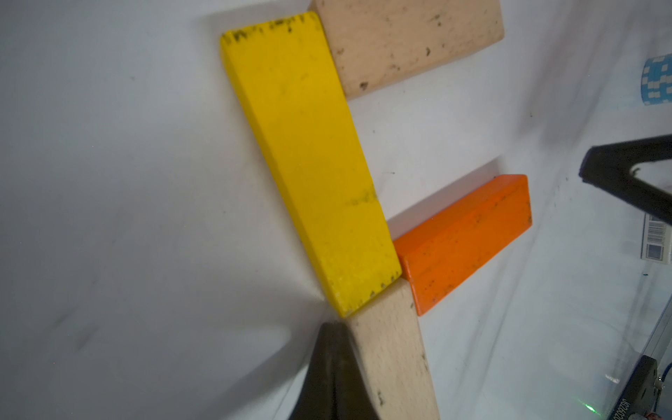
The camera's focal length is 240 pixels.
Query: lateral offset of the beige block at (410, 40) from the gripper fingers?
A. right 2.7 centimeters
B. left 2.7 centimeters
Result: A
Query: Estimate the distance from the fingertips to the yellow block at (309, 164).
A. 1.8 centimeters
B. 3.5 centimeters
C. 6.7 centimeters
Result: C
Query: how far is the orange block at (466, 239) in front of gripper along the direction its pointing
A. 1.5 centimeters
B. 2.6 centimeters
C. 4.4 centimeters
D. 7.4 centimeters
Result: B
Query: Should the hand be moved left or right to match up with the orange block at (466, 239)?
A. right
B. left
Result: A
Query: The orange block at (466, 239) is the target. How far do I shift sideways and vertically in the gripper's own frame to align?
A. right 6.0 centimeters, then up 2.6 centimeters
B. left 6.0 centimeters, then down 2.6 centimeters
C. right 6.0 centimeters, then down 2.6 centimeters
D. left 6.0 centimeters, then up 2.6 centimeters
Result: A
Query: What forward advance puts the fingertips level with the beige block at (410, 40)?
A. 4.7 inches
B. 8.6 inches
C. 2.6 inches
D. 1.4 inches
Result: D
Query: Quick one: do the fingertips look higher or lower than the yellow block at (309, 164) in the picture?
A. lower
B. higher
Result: A
